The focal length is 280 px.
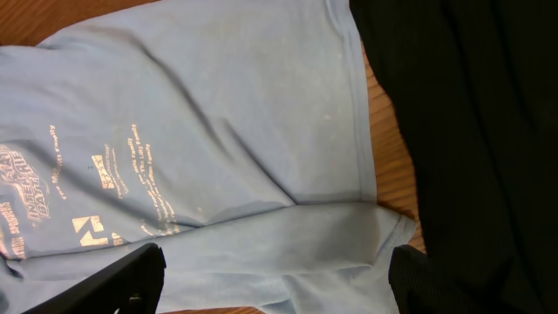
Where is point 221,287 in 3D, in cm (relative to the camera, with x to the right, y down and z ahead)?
(-6.0, 14.5, 31.1)

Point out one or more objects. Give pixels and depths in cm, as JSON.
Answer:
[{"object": "long black garment", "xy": [472, 131], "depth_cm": 22.0}]

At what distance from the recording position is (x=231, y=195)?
296 mm

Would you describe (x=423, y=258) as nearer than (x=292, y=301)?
Yes

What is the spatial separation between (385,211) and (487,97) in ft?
0.40

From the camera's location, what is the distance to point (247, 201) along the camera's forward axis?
293 mm

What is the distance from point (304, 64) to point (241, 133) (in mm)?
91

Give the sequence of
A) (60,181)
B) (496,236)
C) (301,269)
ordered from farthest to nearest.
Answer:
(60,181)
(301,269)
(496,236)

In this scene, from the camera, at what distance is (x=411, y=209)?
0.26 metres

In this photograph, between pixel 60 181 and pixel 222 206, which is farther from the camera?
pixel 60 181

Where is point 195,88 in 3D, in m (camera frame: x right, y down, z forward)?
(-0.084, -0.070, 0.293)

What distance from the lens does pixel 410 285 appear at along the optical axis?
82 mm

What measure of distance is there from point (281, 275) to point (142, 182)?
0.605ft

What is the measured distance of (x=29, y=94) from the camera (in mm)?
344

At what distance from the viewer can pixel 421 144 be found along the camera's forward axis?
0.24 m

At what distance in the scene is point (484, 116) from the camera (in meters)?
0.22

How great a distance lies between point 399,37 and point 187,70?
20.3 centimetres

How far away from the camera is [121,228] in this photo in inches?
13.13
